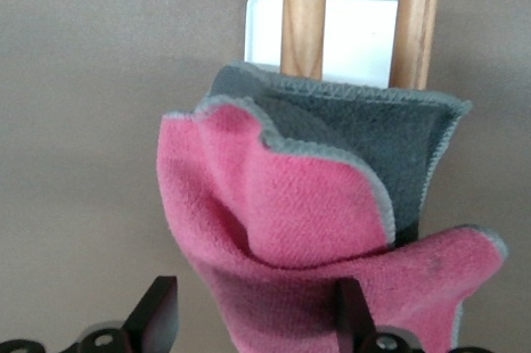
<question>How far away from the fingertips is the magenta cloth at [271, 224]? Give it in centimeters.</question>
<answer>3.8</answer>
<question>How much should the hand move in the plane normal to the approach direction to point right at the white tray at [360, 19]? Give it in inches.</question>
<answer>right: 2.2; up: 5.0</answer>
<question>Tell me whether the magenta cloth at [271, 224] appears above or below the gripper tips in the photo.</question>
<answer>above</answer>
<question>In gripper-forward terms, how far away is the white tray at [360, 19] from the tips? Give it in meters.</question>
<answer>0.107</answer>
